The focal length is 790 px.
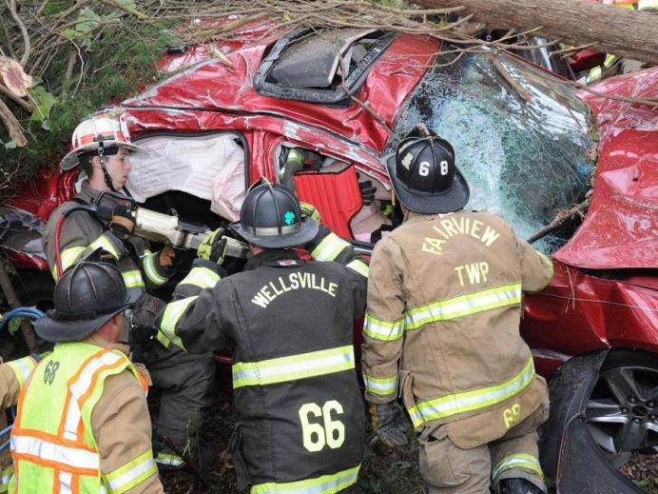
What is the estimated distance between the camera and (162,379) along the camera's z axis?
165 inches

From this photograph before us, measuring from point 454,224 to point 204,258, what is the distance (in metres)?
1.14

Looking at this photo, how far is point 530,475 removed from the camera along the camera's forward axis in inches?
139

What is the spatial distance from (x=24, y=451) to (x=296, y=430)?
1011mm

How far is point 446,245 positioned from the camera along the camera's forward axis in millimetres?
3392

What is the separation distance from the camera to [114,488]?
2.60m

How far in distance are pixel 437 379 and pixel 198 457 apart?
1.55m

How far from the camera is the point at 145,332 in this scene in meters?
3.67

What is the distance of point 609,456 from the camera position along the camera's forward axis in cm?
418

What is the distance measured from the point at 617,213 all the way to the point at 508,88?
104 centimetres

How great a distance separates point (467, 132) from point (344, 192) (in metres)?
0.77

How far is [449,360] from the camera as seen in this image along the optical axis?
3.40 metres

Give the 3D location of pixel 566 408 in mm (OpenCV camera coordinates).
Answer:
(1107, 756, 3856)

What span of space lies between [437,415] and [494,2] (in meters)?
2.67

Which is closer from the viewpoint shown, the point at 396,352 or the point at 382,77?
the point at 396,352

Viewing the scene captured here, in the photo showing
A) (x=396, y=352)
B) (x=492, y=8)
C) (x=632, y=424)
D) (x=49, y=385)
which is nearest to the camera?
(x=49, y=385)

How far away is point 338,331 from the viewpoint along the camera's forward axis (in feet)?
10.6

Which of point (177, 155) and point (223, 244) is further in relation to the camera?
point (177, 155)

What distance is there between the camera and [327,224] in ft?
14.1

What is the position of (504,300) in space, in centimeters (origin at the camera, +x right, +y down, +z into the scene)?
(74, 22, 344)

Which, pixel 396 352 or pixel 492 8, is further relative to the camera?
pixel 492 8

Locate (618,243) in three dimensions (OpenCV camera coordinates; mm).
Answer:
(1411, -22, 4011)

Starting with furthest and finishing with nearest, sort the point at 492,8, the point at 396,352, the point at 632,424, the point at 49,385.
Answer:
the point at 492,8 → the point at 632,424 → the point at 396,352 → the point at 49,385
